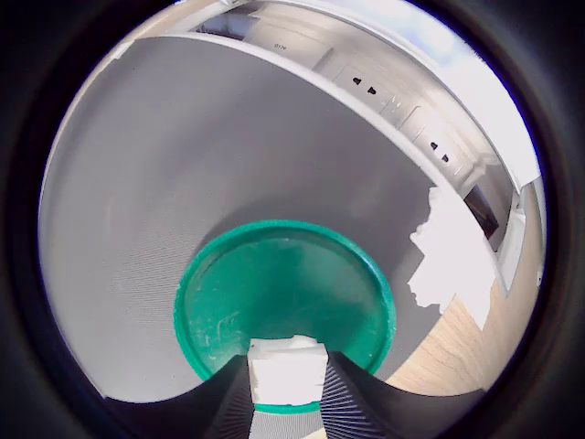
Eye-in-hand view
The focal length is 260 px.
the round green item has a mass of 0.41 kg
(1) The lid located at (284, 283): more than 0.06 m from the lens or not? (Y/N)
Solution: Y
(2) Tell me the distance between the camera and the point at (244, 374).
Solution: 0.066 m
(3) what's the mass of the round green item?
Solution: the round green item has a mass of 0.41 kg.
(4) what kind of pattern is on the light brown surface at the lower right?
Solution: it has a wood grain pattern.
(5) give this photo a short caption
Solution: gripper holding a white block over a green dish
(6) How much deeper does the point at (421, 134) sit in the image than the point at (245, 117)?
Solution: 0.097 m
(7) Estimate how far from the lens the point located at (286, 369) is.
Solution: 0.069 m
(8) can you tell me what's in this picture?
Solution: a fisheye view shows a dark gripper with a small white block at a round green dish or lid on a grey surface, with white power sockets in the background.
